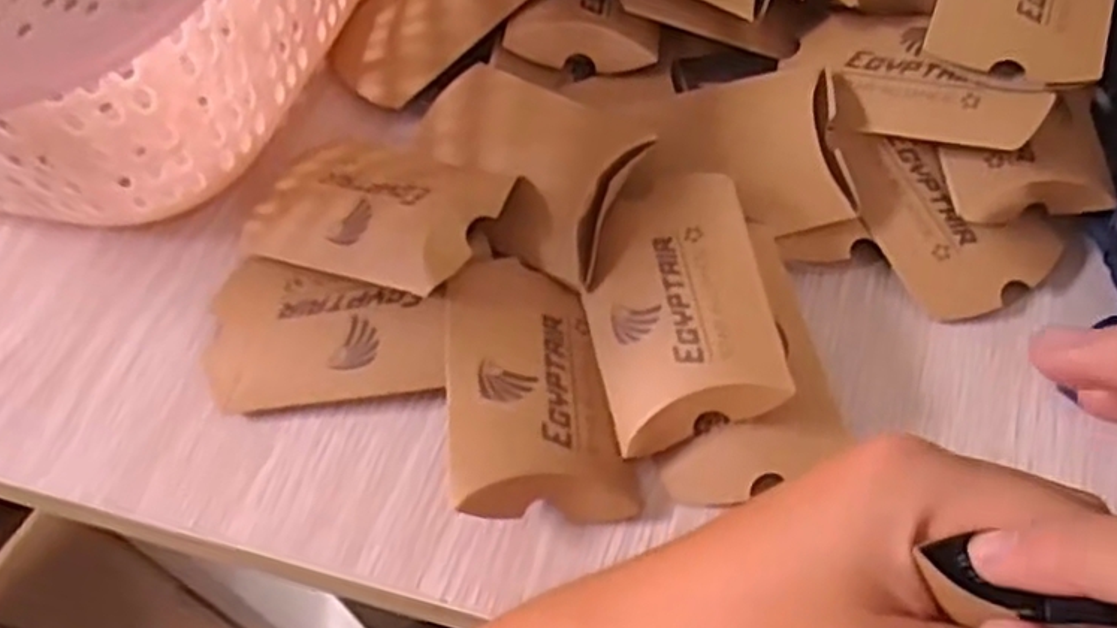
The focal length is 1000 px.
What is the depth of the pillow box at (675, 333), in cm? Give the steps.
Edges: (661, 178), (731, 421)
Real size ≈ 7.9 cm
Apparent size = √((731 - 661)² + (421 - 178)²) = 253 px
Depth = focal length × real size / apparent size = 1000 × 7.9 / 253 = 31.2 cm
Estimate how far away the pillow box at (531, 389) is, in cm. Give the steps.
Edges: (516, 259), (516, 518)
Real size ≈ 7.9 cm
Apparent size = 518 - 259 = 259 px
Depth = focal length × real size / apparent size = 1000 × 7.9 / 259 = 30.5 cm
